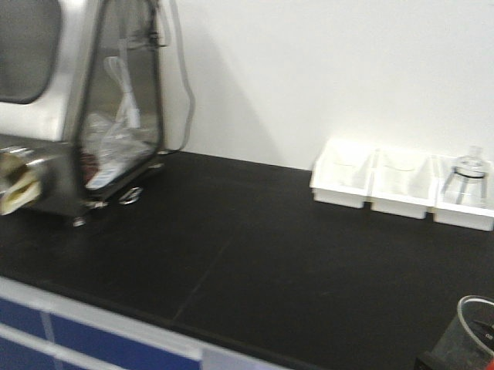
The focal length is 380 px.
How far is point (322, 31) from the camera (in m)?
1.126
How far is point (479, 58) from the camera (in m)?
0.993
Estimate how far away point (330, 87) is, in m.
1.176
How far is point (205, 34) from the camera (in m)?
1.257
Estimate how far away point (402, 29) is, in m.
1.056
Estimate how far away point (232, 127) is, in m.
1.355
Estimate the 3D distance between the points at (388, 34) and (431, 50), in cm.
12.5
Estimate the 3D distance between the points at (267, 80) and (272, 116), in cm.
12.0
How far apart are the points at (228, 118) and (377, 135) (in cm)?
50.7
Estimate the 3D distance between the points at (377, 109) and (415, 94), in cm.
11.2
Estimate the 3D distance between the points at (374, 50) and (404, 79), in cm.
11.9
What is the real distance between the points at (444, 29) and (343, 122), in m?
0.359
